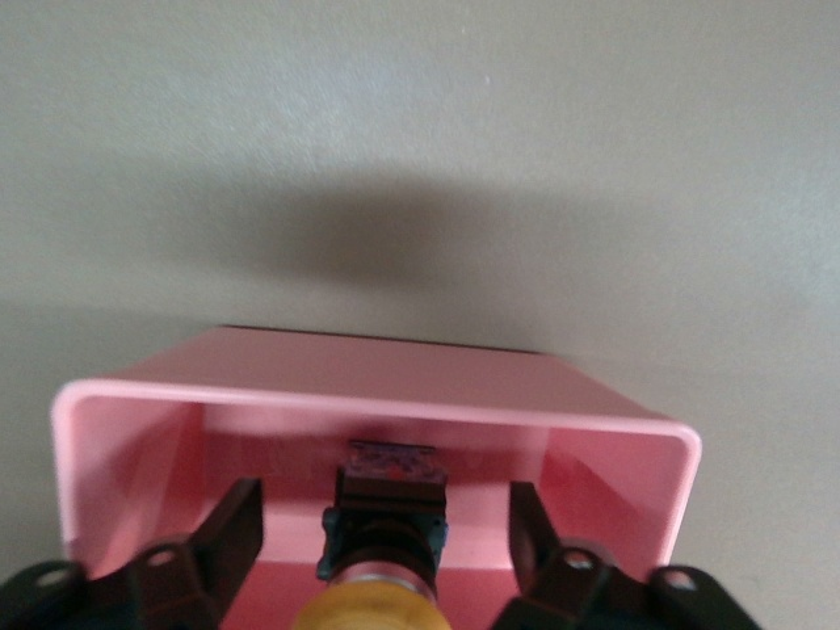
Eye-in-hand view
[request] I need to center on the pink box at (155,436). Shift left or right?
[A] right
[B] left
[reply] B
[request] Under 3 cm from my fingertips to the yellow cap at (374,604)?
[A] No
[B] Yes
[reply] A
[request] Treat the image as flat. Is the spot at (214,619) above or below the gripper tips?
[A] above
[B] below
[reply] B
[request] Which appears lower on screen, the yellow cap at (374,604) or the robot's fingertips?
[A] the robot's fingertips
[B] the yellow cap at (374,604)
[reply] B
